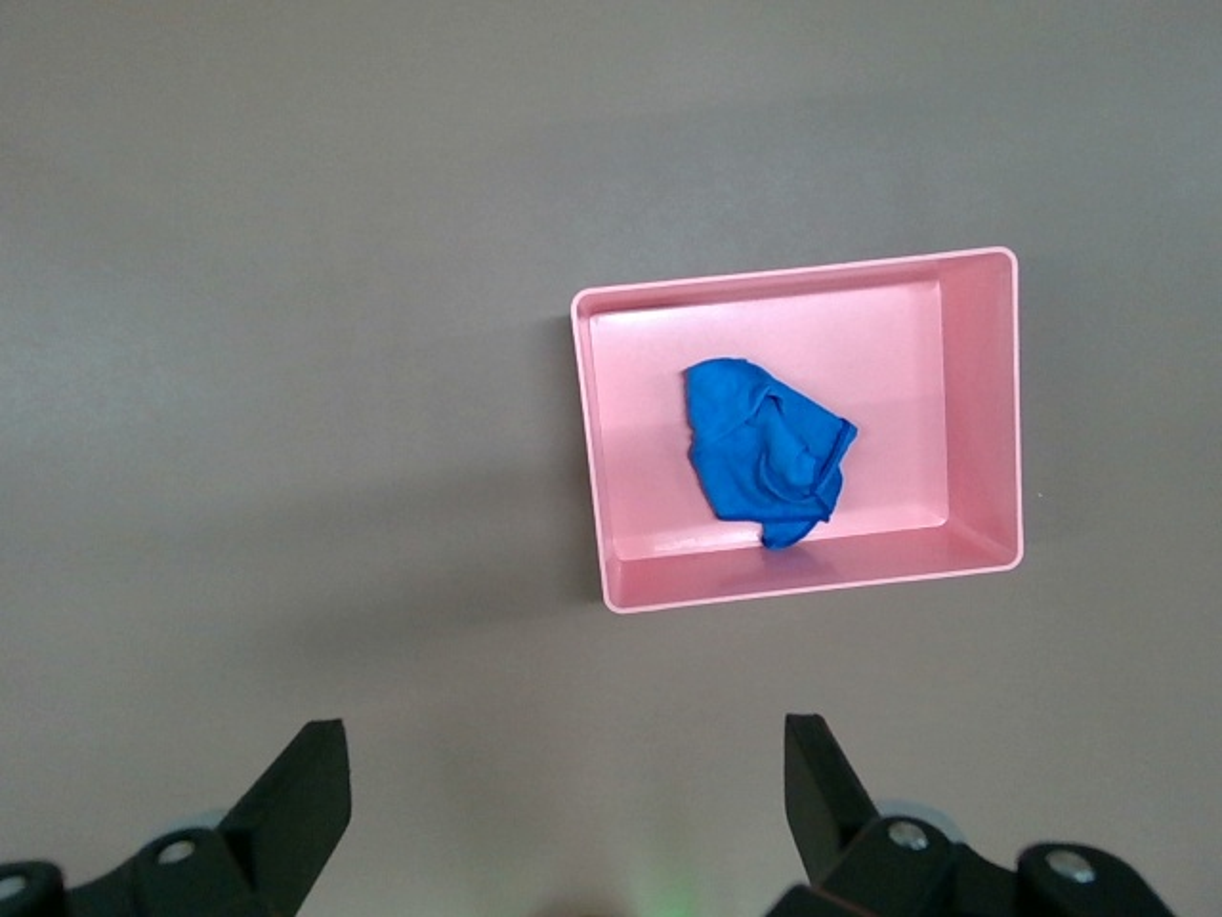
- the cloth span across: 0.147 meters.
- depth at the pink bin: 0.623 meters.
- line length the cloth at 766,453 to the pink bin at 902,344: 0.148 meters.
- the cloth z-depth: 0.620 meters.
